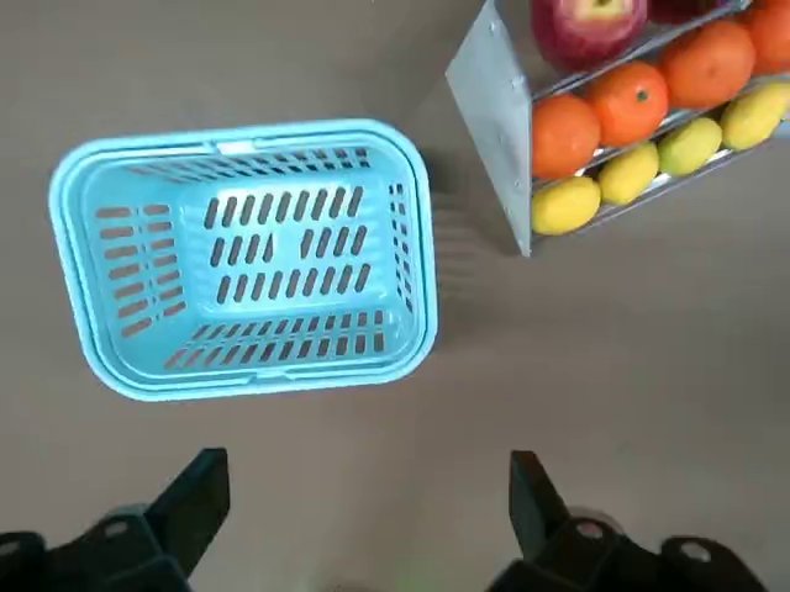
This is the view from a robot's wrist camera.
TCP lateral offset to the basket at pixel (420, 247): 24 mm right
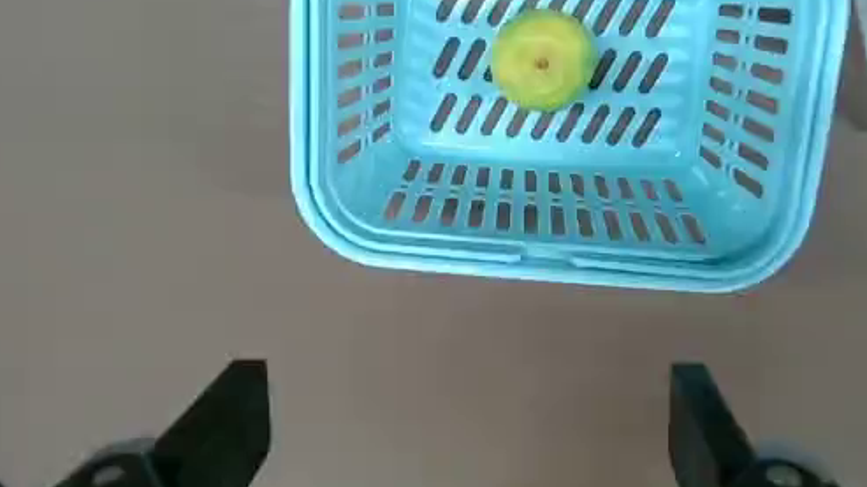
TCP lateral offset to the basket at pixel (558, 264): 35 mm right
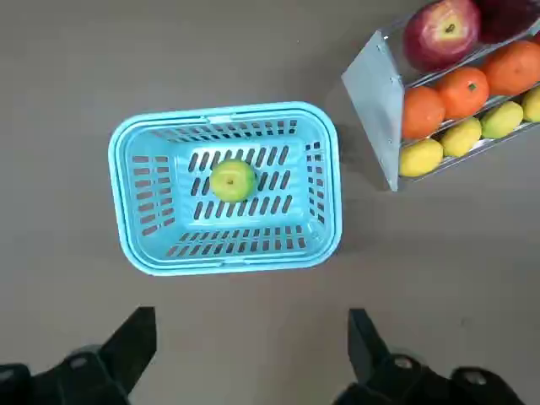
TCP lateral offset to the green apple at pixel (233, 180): 65 mm left
